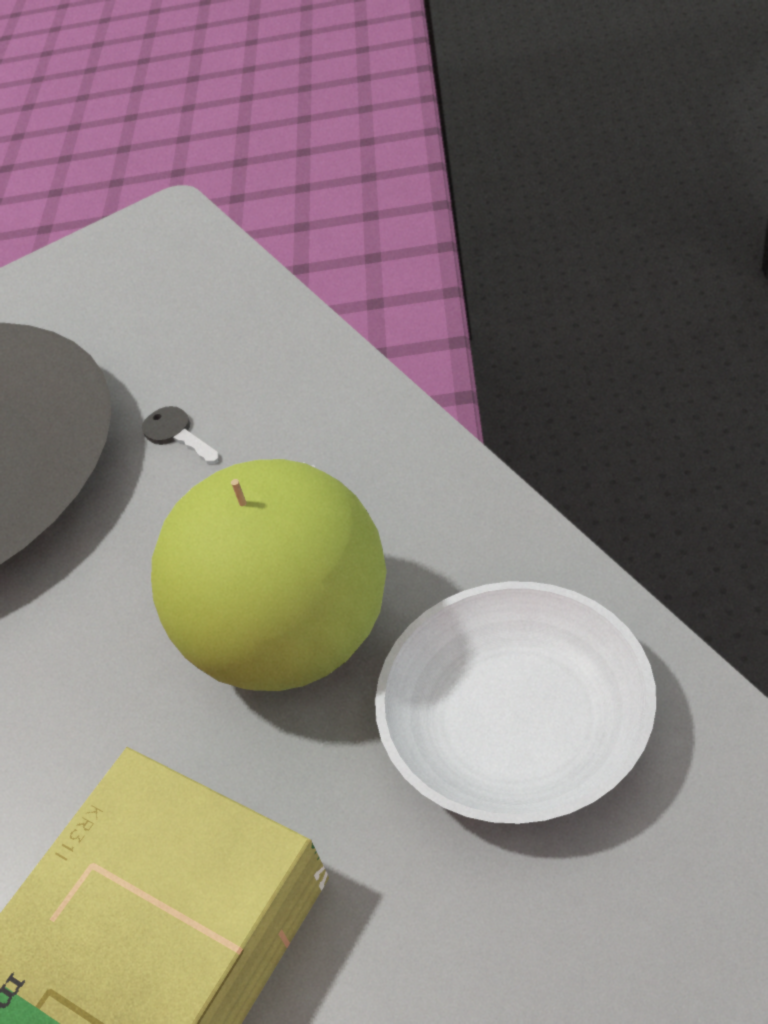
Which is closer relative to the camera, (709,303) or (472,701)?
(472,701)

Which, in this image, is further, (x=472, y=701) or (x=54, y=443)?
(x=54, y=443)

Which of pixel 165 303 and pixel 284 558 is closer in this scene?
pixel 284 558

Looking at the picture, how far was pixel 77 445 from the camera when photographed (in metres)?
0.48

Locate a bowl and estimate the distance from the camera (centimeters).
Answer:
(515,702), 37.3 centimeters

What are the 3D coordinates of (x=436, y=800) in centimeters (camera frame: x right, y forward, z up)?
(1.6, 33.9, -8.8)

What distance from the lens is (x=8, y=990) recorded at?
1.015ft

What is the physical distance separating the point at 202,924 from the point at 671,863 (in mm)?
139

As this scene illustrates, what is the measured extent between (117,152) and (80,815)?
45.3 centimetres

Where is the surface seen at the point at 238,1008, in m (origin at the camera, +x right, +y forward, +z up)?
(-0.041, 0.316, -0.141)

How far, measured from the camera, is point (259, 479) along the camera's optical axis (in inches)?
14.31

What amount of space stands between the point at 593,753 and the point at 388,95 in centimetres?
45.0

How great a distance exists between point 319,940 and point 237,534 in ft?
0.41

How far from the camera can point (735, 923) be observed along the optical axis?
0.32 metres

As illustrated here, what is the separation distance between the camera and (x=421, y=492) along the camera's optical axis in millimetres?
447

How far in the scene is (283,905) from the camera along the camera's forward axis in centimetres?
32.2

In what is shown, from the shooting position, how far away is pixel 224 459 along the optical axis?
47.8 cm

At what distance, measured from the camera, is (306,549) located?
0.35 meters
